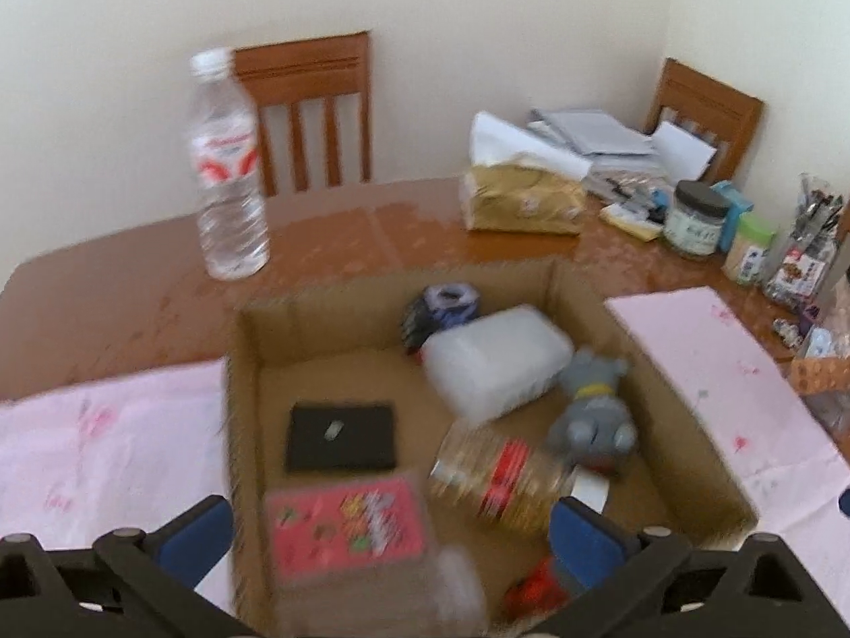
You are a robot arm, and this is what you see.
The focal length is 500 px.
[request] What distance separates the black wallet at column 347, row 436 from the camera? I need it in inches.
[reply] 11.9 inches, roughly.
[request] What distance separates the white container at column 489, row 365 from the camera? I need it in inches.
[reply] 11.9 inches, roughly.
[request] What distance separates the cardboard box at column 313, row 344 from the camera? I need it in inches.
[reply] 14.1 inches, roughly.
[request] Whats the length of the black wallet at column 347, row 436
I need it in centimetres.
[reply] I'd put the black wallet at column 347, row 436 at 6.5 centimetres.
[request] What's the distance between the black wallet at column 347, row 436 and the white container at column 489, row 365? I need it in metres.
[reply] About 0.097 metres apart.
